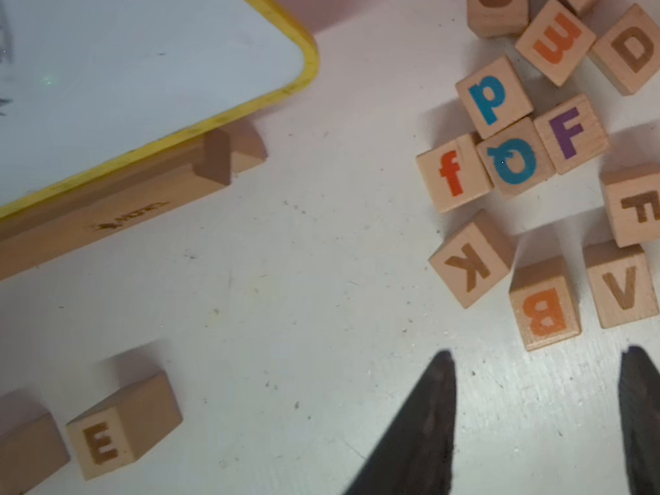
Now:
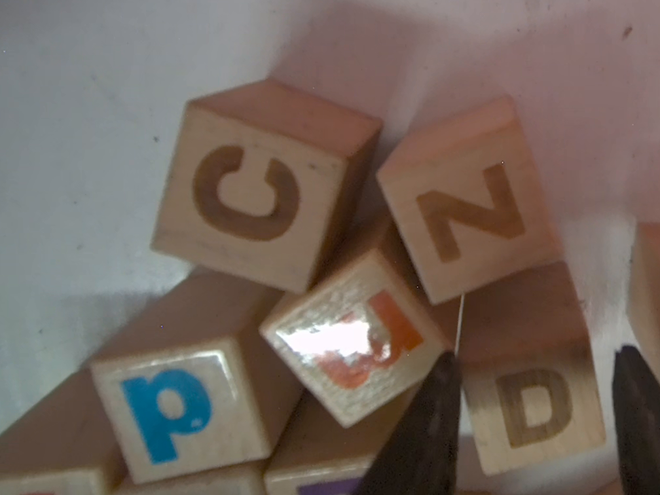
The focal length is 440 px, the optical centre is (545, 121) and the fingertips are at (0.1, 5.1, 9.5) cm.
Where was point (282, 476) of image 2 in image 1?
[540, 118]
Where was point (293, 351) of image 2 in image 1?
[530, 52]
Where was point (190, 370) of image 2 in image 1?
[492, 75]
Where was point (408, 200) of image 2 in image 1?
out of view
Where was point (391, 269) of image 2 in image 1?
[558, 2]
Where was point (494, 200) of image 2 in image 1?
out of view
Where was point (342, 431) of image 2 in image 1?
[559, 90]
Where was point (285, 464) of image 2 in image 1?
[540, 114]
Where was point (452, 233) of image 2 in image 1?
out of view
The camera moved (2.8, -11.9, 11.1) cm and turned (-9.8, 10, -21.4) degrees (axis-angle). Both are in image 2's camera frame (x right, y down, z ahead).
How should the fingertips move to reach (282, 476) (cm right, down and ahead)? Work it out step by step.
Match in image 1: (540, 118)
Lens distortion: small
With the camera's turn undone = (540, 118) rotated by (9.8, -10, 21.4) degrees = (479, 27)
Disparity in y = 27 - 476 = -449 px
Pixels from centre = 27 - 121 = -94 px
Depth = (focal length * move down - pixels from centre * move ahead) / disparity = (440 * (-11.9) - (-94) * 11.1) / (-449) = (-5236 - (-1043.4)) / (-449) = -4192.6 / (-449) = 9.3 cm
Right of the camera: about -5.6 cm
Down from the camera: about 7.0 cm
From the fingertips = (right, down, depth) - fingertips = (-5.6, 7.0, 9.3) - (0.1, 5.1, 9.5) = (-5.7, 1.9, -0.2) cm
If I closed now, would that point be between the fingertips? no
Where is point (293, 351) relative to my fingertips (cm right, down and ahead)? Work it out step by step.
Match in image 1: (530, 52)
Lens distortion: small
With the camera's turn undone = (530, 52) rotated by (9.8, -10, 21.4) degrees = (494, -44)
Disparity in y = -44 - 351 = -395 px
Pixels from centre = -44 - 121 = -165 px
Depth = (focal length * move down - pixels from centre * move ahead) / disparity = (440 * (-11.9) - (-165) * 11.1) / (-395) = (-5236 - (-1831.5)) / (-395) = -3404.5 / (-395) = 8.6 cm
Right of the camera: about -4.9 cm
Down from the camera: about 4.2 cm
From the fingertips = (right, down, depth) - fingertips = (-4.9, 4.2, 8.6) - (0.1, 5.1, 9.5) = (-5.0, -0.9, -0.9) cm
If I closed now, would that point be between the fingertips? no
